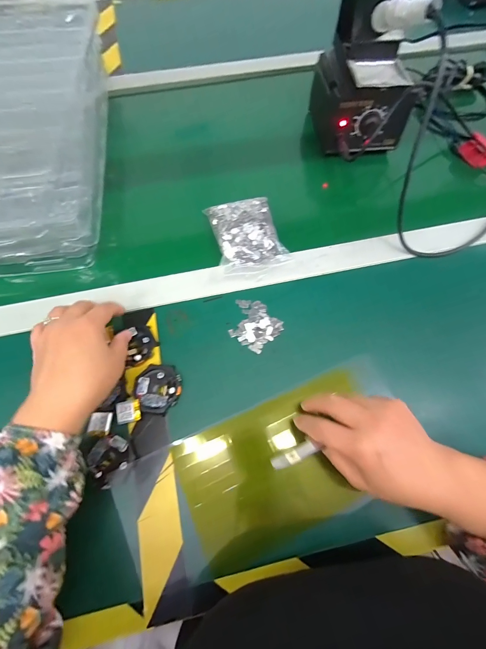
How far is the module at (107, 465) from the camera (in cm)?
30.4
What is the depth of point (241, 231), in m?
0.392
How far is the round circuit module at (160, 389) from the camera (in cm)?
33.1
